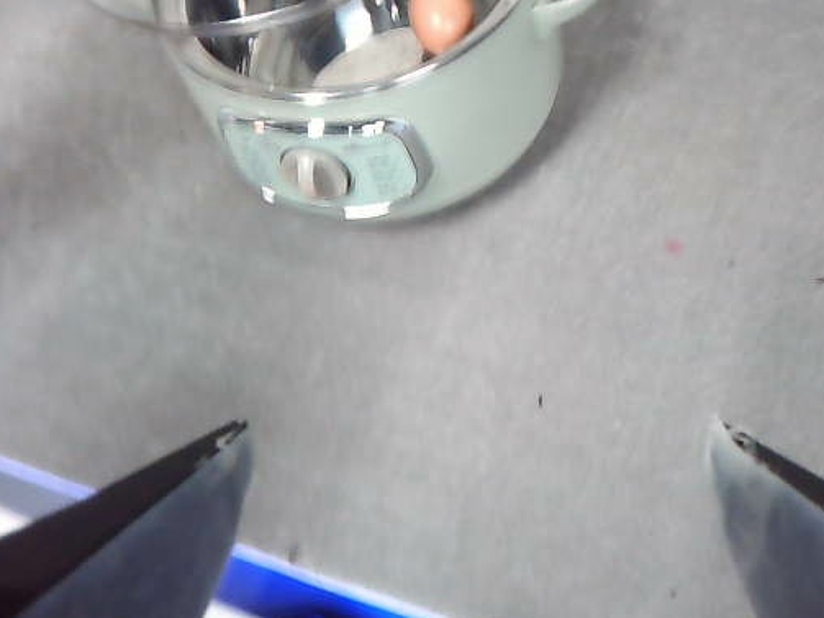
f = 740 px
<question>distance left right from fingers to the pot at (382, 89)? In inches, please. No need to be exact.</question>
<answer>left 2 inches</answer>
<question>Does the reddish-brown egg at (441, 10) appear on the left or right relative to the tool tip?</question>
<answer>left</answer>
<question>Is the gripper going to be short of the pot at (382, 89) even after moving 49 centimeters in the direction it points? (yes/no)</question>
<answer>no</answer>
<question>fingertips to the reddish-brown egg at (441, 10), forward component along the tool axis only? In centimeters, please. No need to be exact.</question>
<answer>39 centimeters</answer>
